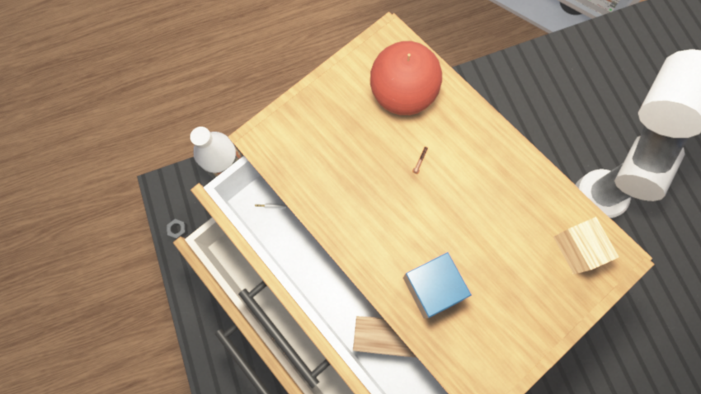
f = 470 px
### Hey, which is nearer the camera, the bottle at 214,151 or the nut at 172,227?
the bottle

### Hey, which is nearer the camera, the block at 436,285 or the surface at 613,328?
the block at 436,285

### Hey, which is nearer the camera, the surface at 133,154 or the surface at 596,196?
the surface at 596,196

